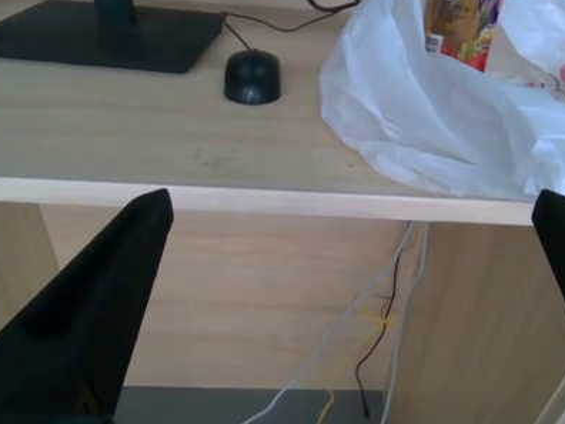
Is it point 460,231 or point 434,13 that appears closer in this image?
point 434,13

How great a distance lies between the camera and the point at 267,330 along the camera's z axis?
1093 mm

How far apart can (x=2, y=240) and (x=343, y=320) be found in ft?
2.187

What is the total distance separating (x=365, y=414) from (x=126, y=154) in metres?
1.016

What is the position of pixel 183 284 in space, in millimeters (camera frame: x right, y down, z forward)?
(-209, 156, 1015)

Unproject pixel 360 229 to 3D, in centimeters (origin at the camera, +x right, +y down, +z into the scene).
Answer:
(15.2, 3.5, 91.0)

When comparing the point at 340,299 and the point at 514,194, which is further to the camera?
the point at 340,299

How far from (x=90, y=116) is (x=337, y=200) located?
215 mm

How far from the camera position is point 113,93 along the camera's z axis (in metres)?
0.426

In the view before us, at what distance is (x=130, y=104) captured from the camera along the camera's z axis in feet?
1.337

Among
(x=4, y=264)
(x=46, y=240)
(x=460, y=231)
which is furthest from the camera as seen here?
(x=46, y=240)

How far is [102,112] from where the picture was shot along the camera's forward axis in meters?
0.394

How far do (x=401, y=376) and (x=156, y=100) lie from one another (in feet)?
2.685

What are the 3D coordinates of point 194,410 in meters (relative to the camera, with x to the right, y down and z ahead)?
(-0.216, 0.493, 1.174)

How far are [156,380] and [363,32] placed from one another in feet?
3.674

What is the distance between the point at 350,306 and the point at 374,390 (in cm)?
31.0

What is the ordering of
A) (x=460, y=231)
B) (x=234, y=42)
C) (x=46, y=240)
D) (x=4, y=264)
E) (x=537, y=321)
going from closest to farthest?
1. (x=537, y=321)
2. (x=234, y=42)
3. (x=460, y=231)
4. (x=4, y=264)
5. (x=46, y=240)

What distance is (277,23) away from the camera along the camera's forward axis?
0.625 m

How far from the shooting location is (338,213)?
1.010ft

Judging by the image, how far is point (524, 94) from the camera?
226mm

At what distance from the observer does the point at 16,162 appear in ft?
1.068

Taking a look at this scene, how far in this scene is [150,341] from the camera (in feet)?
3.726

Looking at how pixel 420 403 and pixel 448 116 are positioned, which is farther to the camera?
pixel 420 403
